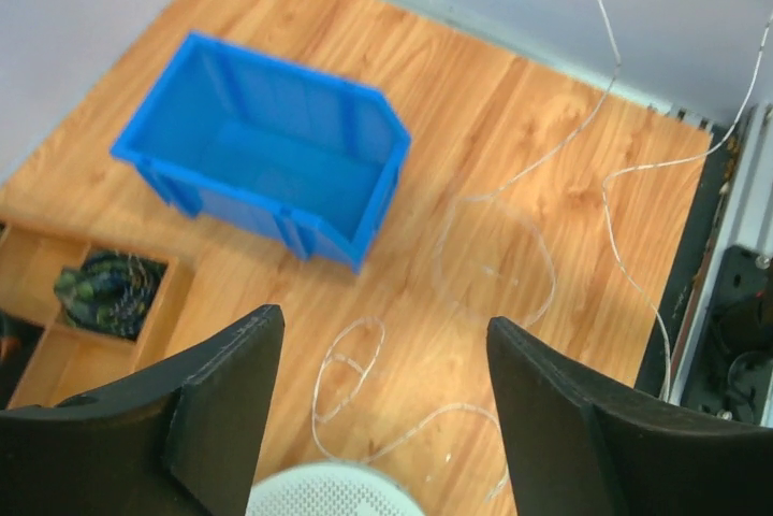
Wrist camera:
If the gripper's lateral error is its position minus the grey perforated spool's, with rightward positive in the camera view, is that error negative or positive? Positive
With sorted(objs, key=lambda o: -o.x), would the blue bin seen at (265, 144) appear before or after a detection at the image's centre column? After
